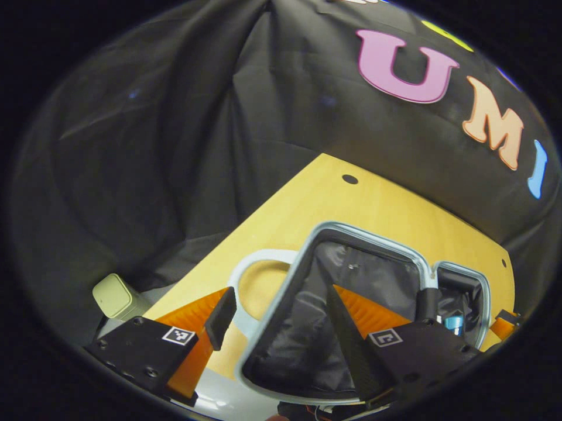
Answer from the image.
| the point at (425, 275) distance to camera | 225 mm |
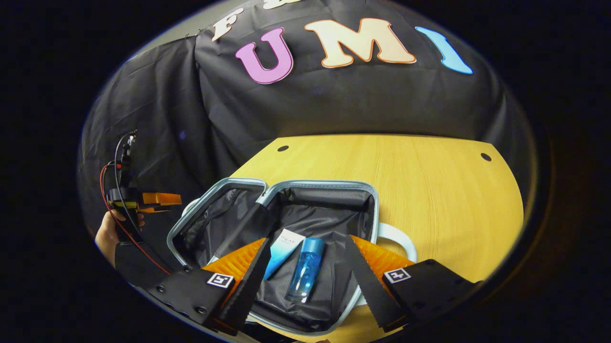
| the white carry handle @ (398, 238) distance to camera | 196 mm |
